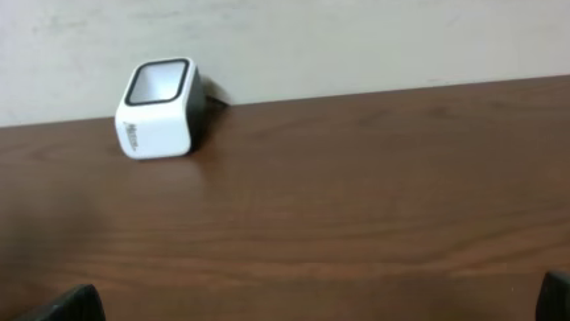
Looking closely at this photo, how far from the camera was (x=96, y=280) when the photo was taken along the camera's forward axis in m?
0.362

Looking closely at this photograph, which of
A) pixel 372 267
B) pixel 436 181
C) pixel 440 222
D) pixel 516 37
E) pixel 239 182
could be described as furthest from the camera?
pixel 516 37

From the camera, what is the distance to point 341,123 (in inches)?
20.45

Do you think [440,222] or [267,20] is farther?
[267,20]

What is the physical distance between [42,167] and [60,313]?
1.765 feet

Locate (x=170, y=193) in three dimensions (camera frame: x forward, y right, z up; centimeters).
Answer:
(45.3, -11.7, -3.4)

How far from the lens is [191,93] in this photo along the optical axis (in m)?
0.519

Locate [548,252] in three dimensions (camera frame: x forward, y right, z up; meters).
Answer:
(0.298, 0.192, -0.067)

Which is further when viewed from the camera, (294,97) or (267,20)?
(294,97)

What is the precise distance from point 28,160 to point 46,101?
0.394 feet

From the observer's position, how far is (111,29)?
0.585 meters

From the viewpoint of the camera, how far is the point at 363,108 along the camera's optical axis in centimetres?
54.0

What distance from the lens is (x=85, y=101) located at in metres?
0.648

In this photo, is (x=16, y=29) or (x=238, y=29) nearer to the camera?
(x=238, y=29)

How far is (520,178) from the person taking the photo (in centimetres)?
37.3

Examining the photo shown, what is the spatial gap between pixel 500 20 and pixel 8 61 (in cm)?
66.9

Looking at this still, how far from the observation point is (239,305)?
313mm

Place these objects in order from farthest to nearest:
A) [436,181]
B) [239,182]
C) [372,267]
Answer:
[239,182] → [436,181] → [372,267]

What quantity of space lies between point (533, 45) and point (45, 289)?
1.918 feet

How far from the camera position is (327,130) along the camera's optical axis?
0.509 metres

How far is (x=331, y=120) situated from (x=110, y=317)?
1.055ft

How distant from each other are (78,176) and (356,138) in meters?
0.328

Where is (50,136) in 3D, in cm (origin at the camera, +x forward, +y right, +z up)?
(63.1, -33.3, 3.4)
